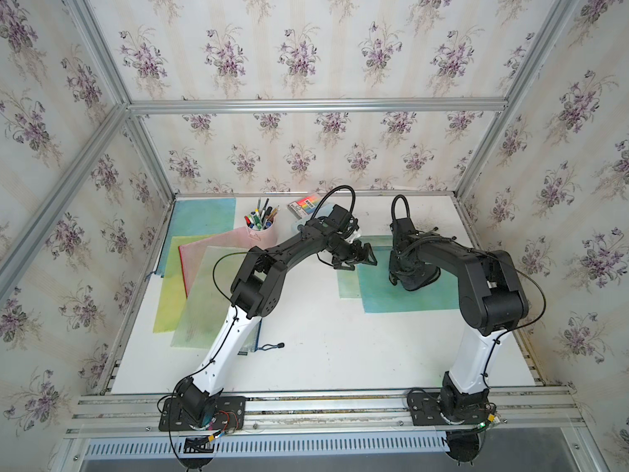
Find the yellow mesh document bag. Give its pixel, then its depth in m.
(172, 299), 0.941 m
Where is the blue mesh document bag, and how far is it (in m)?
(189, 218), 1.160 m
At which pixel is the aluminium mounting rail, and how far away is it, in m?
(535, 412), 0.762 m
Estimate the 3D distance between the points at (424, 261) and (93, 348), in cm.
89.6
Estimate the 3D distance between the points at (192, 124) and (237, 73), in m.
0.247
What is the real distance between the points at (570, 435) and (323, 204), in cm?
81.8
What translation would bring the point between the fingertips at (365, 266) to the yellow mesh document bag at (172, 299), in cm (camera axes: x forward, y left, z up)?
-3.9, 60.4, -9.5
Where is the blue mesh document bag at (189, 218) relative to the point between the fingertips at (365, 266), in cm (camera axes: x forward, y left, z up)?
18.1, 63.7, 15.9
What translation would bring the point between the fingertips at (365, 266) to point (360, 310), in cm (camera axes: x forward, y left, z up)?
-5.5, 2.6, -12.6
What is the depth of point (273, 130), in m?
1.076
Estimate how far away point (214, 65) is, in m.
0.896
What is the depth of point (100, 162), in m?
0.868
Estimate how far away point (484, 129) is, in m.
1.050
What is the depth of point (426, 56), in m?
0.894
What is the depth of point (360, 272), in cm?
101.0
